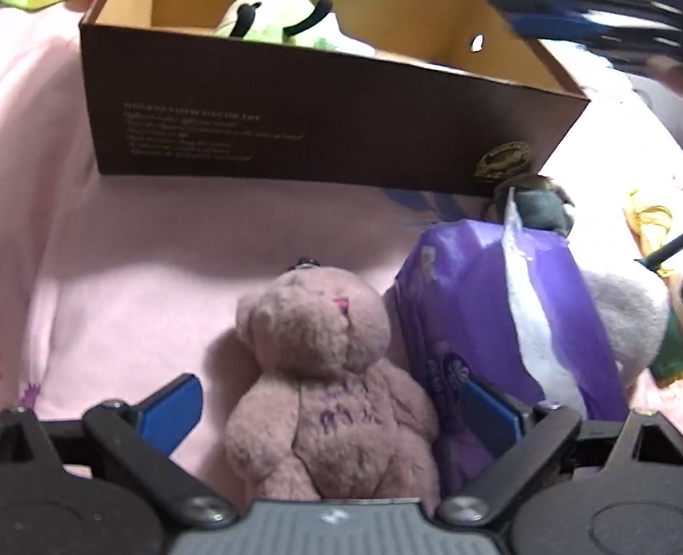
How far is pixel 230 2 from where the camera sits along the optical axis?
0.345 metres

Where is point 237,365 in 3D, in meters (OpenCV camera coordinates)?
(-0.053, 0.044, 0.216)

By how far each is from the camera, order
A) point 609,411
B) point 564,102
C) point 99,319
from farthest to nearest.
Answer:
point 564,102 → point 99,319 → point 609,411

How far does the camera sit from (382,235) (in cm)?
28.8

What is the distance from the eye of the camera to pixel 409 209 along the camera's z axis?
0.307m

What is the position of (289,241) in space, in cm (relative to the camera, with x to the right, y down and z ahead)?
(-3.1, -2.2, 26.5)

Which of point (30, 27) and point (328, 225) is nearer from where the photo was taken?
point (328, 225)

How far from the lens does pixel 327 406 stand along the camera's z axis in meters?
0.180

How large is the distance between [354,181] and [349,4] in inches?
8.28

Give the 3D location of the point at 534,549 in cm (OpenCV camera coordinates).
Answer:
(2.7, 3.8, 4.9)

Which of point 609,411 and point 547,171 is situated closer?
point 609,411

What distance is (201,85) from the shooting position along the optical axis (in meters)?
0.203

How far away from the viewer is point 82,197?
0.242 meters

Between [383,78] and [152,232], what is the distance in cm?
15.7

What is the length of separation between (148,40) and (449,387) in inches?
8.72

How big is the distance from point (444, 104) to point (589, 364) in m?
0.164

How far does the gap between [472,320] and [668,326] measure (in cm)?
27.7

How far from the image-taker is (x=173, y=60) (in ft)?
0.609

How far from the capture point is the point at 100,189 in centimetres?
24.7

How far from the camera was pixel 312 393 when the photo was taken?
0.595ft

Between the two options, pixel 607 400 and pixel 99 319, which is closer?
pixel 607 400

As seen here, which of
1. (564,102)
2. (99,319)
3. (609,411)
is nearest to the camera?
(609,411)

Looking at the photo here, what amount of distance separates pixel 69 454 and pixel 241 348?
0.143m
